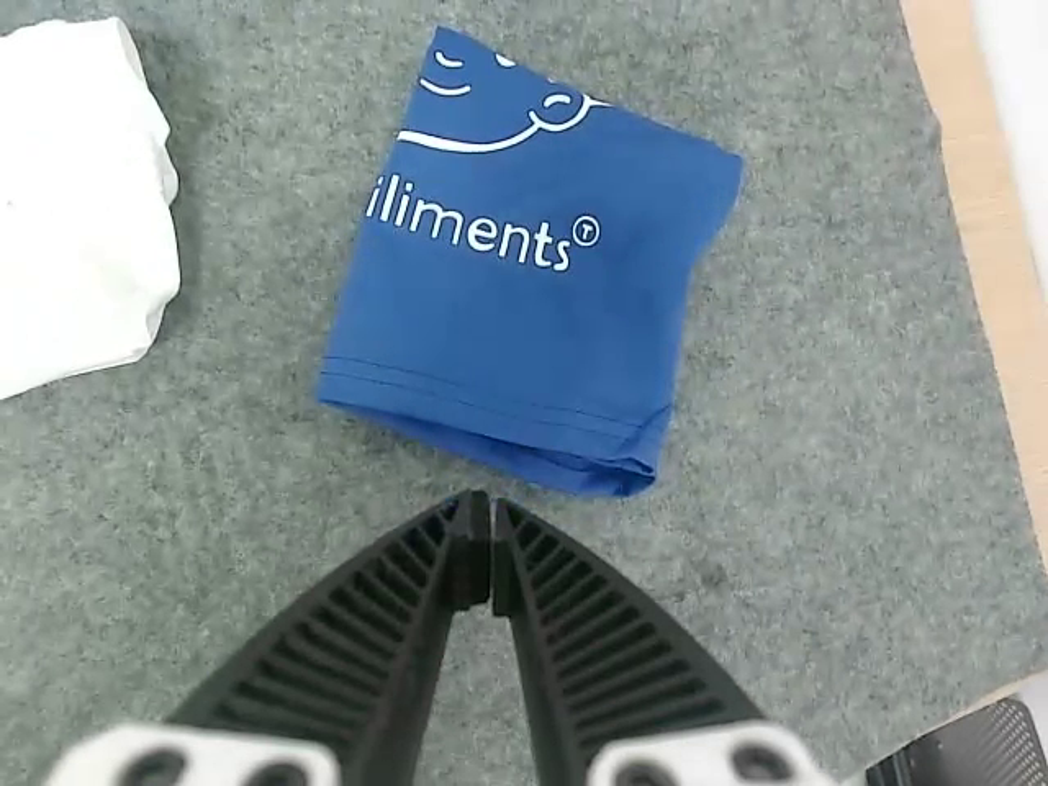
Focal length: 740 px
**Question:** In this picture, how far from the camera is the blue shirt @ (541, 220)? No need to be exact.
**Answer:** About 29 centimetres

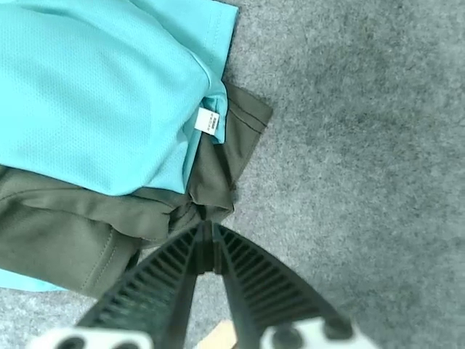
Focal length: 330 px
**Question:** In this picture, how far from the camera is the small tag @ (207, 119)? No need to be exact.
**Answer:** About 19 centimetres

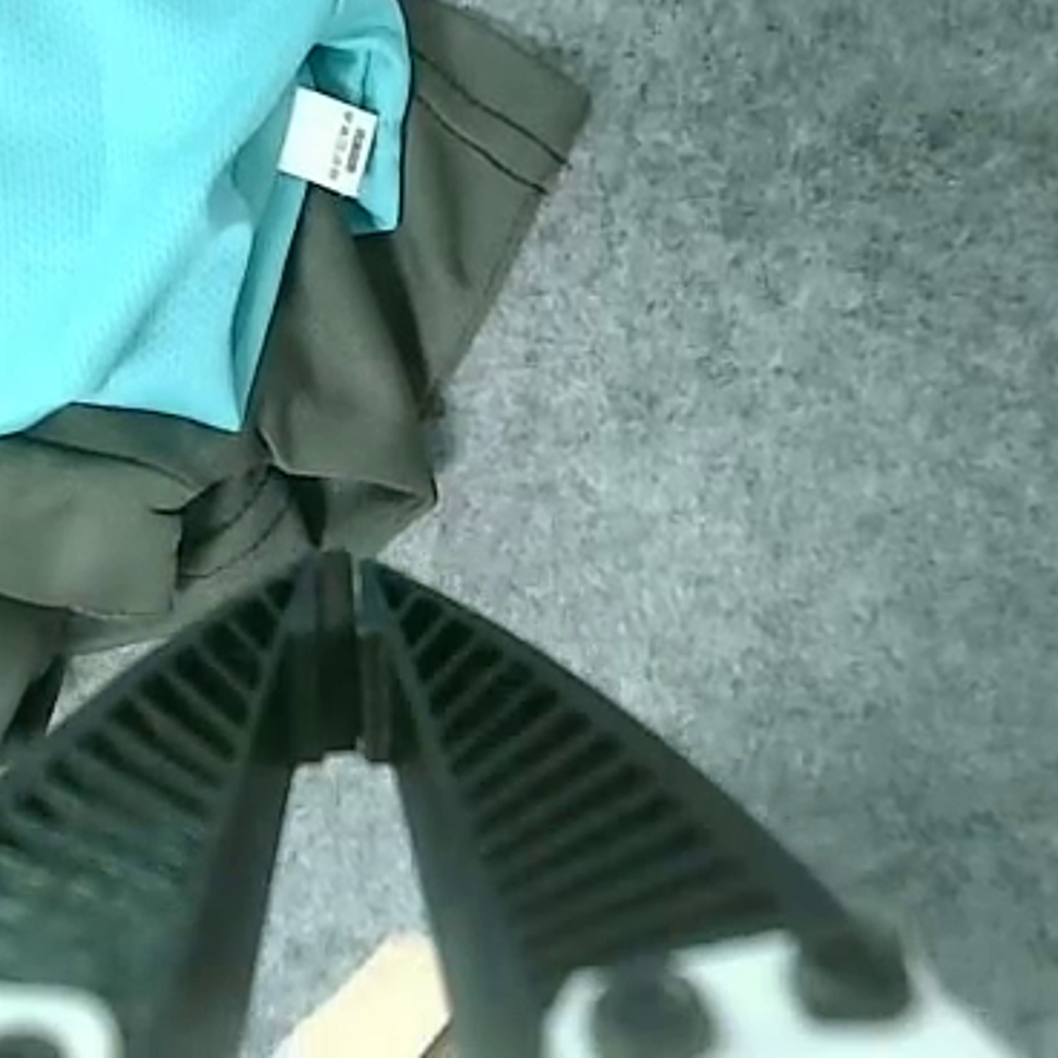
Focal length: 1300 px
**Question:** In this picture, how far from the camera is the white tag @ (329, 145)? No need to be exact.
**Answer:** About 19 centimetres

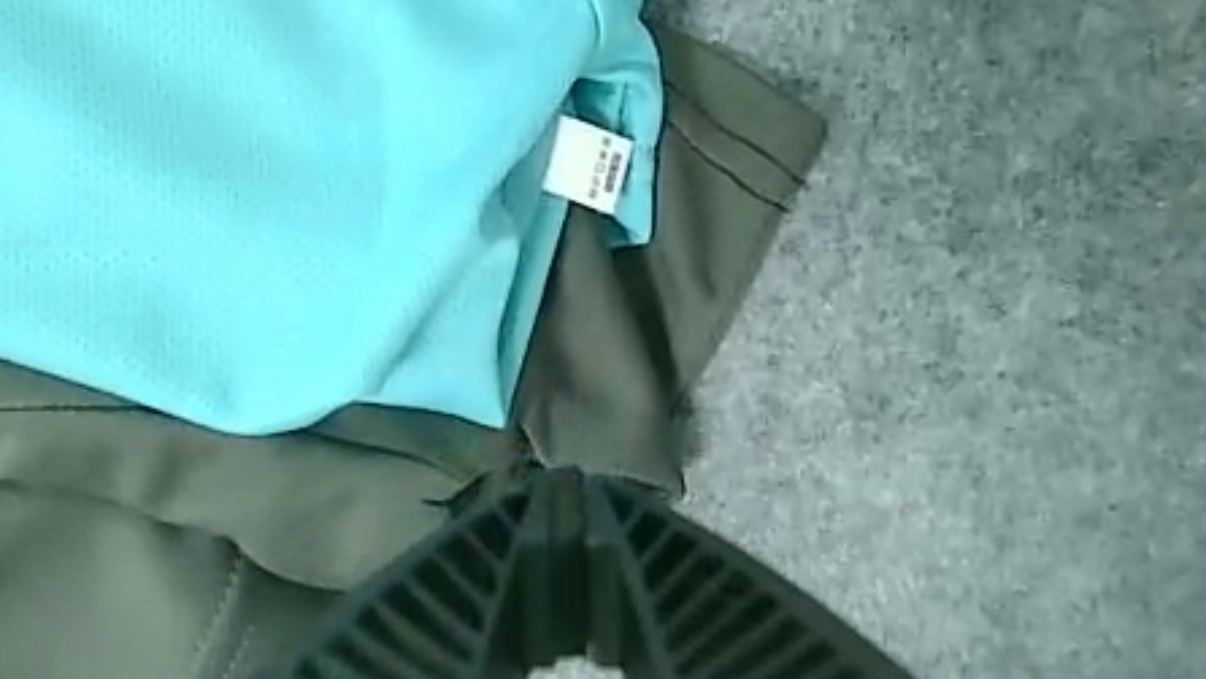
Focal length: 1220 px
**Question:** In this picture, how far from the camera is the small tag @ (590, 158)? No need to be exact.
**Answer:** About 20 centimetres

